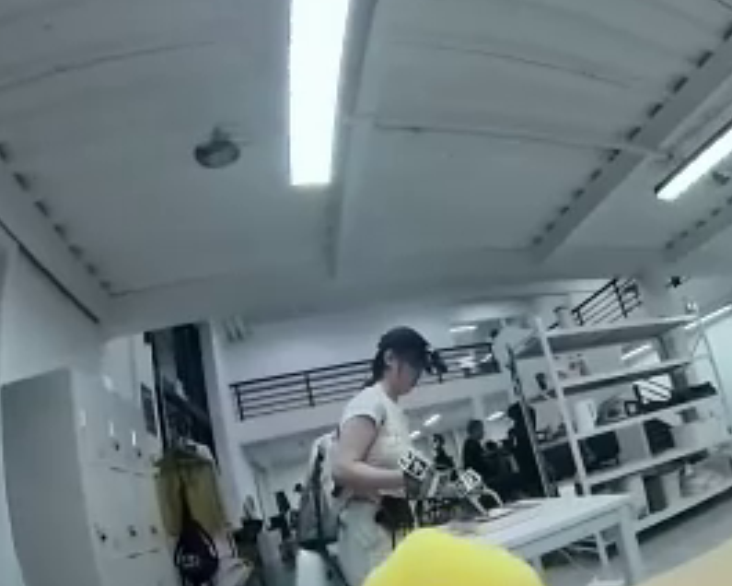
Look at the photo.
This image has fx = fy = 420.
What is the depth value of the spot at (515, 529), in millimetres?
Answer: 1026 mm
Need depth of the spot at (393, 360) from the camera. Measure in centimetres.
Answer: 153.6 cm
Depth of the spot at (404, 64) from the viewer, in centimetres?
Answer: 209.3 cm
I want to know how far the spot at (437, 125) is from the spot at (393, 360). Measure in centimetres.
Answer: 152.5 cm
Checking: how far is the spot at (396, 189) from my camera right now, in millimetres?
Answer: 2952 mm
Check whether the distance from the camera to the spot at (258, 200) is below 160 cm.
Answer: nope
